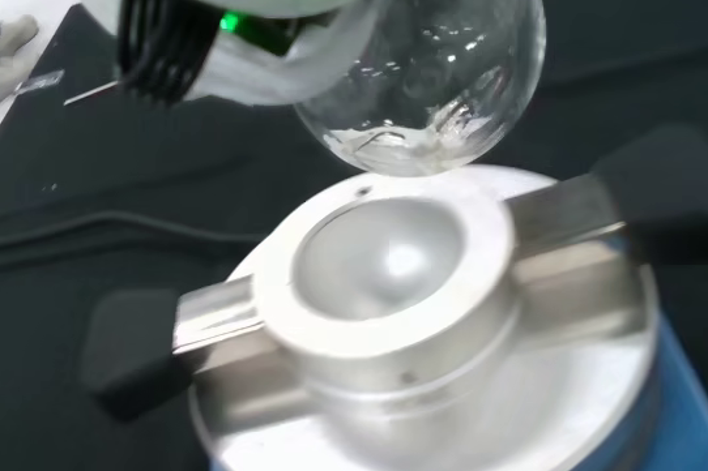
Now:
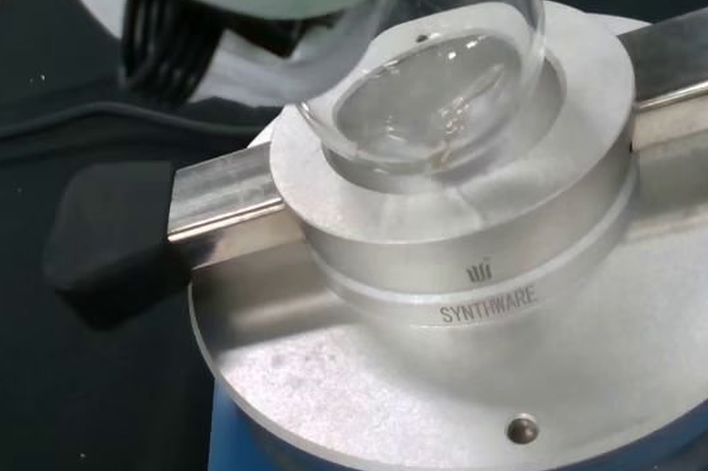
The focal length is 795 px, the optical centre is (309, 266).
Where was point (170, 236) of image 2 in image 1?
[175, 350]
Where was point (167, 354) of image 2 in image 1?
[169, 436]
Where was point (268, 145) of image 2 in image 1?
[251, 277]
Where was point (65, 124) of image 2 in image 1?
[75, 230]
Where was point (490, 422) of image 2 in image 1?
out of view
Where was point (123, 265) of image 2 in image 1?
[142, 372]
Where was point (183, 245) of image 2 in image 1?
[186, 356]
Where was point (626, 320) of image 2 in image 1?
[516, 410]
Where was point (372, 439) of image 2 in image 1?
out of view
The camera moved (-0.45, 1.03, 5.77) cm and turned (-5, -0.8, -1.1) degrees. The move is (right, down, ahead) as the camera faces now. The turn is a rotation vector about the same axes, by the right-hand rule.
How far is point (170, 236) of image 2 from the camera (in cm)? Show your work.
Match in image 1: (175, 350)
Lens distortion: small
Without the rotation = (175, 350) rotated by (5, 0.8, 1.1) degrees = (186, 278)
Shift in y = 278 - 236 = 42 px
Pixels from centre = 278 - 266 = 12 px
Depth = (focal length × move down - pixels from centre × move ahead) / shift = (795 × 1.03 - 12 × 5.77) / 42 = (818.85 - 69.24) / 42 = 749.61 / 42 = 17.8 cm
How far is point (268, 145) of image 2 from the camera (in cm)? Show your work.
Match in image 1: (251, 277)
Lens distortion: small
Without the rotation = (251, 277) rotated by (5, 0.8, 1.1) degrees = (262, 207)
Shift in y = 207 - 145 = 62 px
Pixels from centre = 207 - 266 = -59 px
Depth = (focal length × move down - pixels from centre × move ahead) / shift = (795 × 1.03 - (-59) × 5.77) / 62 = (818.85 - (-340.43)) / 62 = 1159.28 / 62 = 18.7 cm
